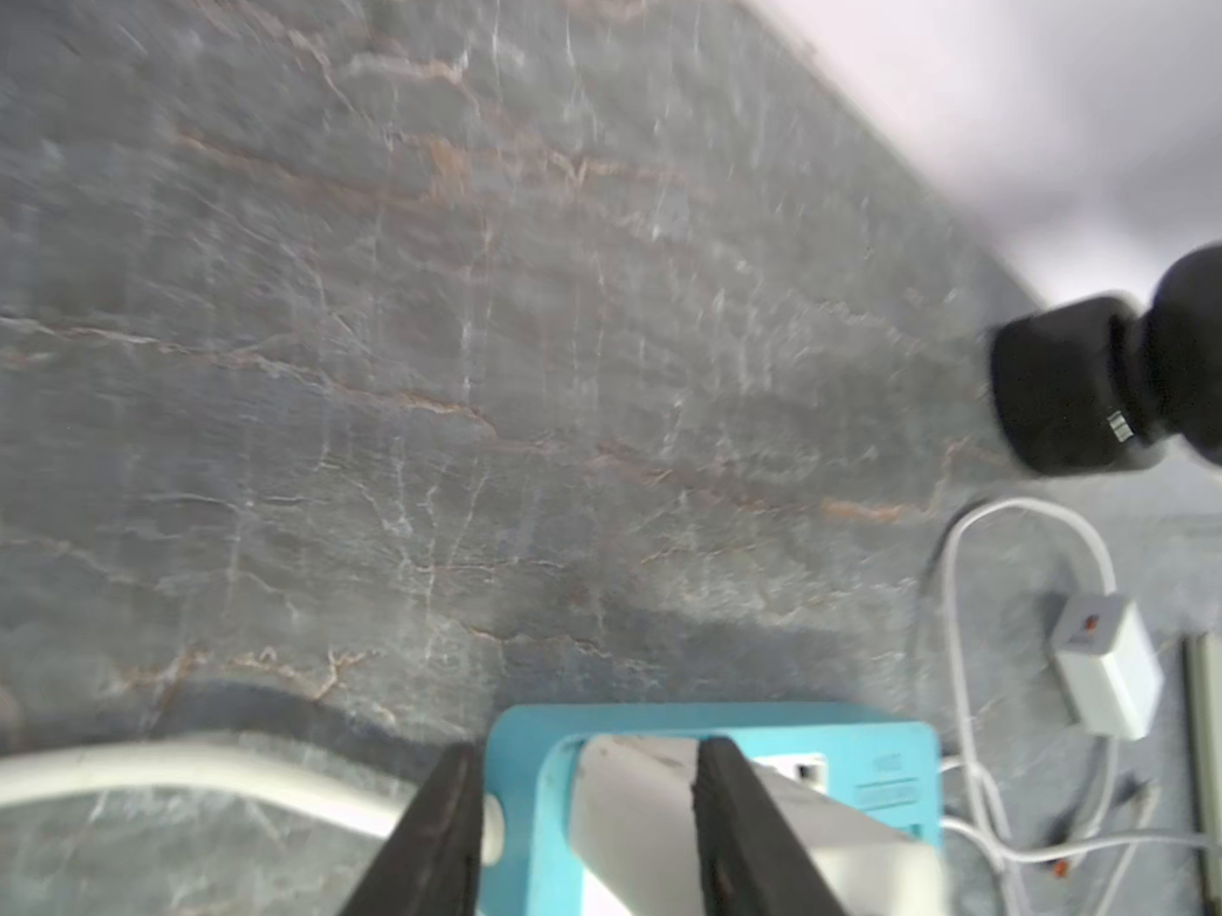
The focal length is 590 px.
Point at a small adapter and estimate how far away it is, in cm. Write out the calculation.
Pixel: (1103, 646)
Edge pixels: (1064, 684), (1153, 649)
Apparent size = √((1153 − 1064)² + (684 − 649)²) = 96 px
True size ≈ 5.2 cm
Depth = focal length × true size / apparent size = 590 × 5.2 / 96 = 32.0 cm
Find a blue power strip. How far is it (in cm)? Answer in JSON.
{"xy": [876, 751], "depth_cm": 18.6}
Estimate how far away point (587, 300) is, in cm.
19.7
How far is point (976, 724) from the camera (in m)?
0.28
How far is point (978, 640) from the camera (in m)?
0.29
